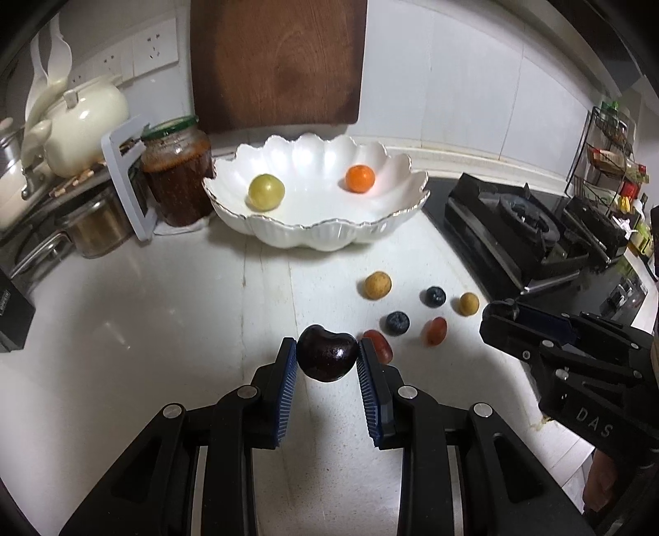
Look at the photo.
Input: From where this photo was taken, how far away is pixel (x=134, y=194)?
(A) 24.1 centimeters
(B) 14.3 centimeters
Output: (A) 24.1 centimeters
Input: From the camera's viewpoint, is pixel (x=367, y=258) closer in than pixel (x=513, y=151)?
(A) Yes
(B) No
Output: (A) Yes
Input: How far is pixel (x=521, y=414) to pixel (x=513, y=151)?
(A) 31.0 centimeters
(B) 64.6 centimeters
Output: (B) 64.6 centimeters
Input: Pixel (x=363, y=104) nearer to the lens than pixel (x=447, y=356)?
(A) Yes
(B) No
Output: (B) No
Input: Given 9 centimeters, is pixel (x=521, y=414) nearer the camera than that?
(A) Yes
(B) No
Output: (B) No
Input: How far is pixel (x=447, y=356) from pixel (x=367, y=258)?
(A) 6.0 centimeters
(B) 9.1 centimeters
(C) 13.8 centimeters
(D) 3.9 centimeters
Output: (C) 13.8 centimeters
Input: Depth reading at pixel (x=414, y=151)?
(A) 44.4 centimeters
(B) 23.9 centimeters
Output: (A) 44.4 centimeters
Input: Please give distance of pixel (x=134, y=194) from pixel (x=363, y=104).
(A) 334.3 centimeters
(B) 80.6 centimeters
(C) 39.6 centimeters
(D) 164.1 centimeters
Output: (C) 39.6 centimeters
